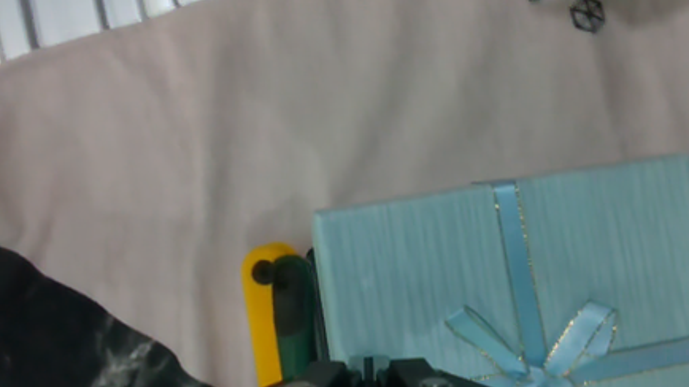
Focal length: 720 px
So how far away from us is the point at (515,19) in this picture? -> Around 35.6 cm.
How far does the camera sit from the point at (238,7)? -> Around 37.1 cm.
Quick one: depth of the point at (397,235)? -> Around 26.5 cm.
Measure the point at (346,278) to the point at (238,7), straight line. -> Around 17.5 cm.
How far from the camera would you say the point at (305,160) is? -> Around 36.7 cm.
